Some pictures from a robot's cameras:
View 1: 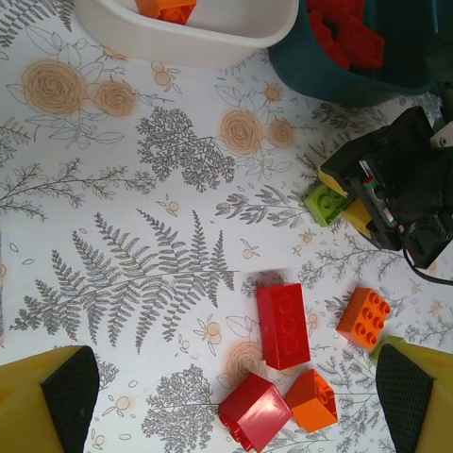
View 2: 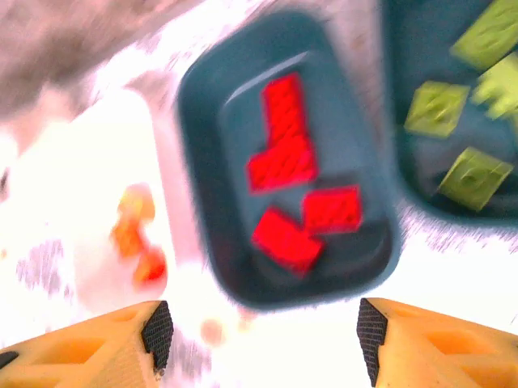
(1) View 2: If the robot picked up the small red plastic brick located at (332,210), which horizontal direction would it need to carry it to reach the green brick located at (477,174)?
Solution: Right
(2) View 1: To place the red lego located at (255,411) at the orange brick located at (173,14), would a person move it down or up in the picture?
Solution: Up
